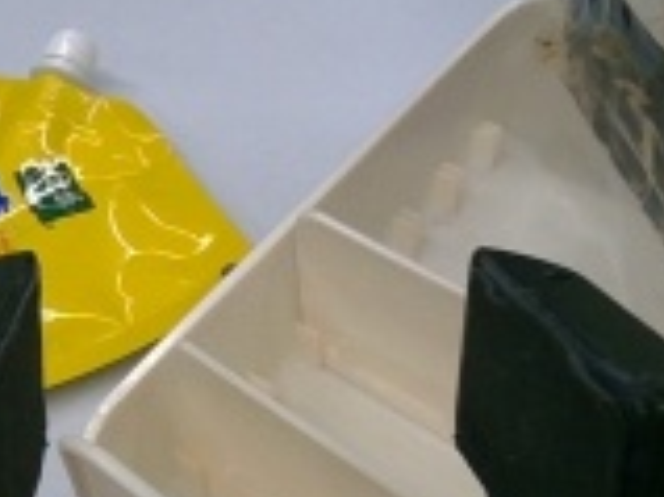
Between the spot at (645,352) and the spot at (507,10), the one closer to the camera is the spot at (645,352).
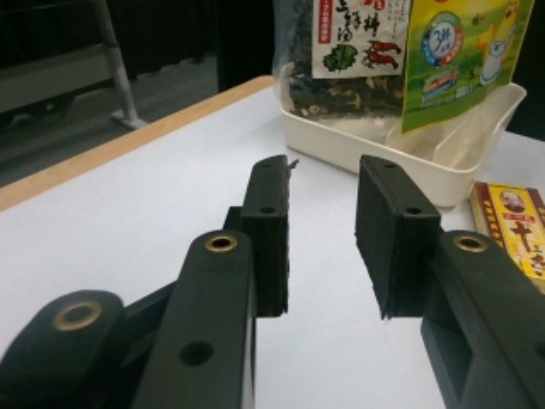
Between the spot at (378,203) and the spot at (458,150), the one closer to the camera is the spot at (378,203).
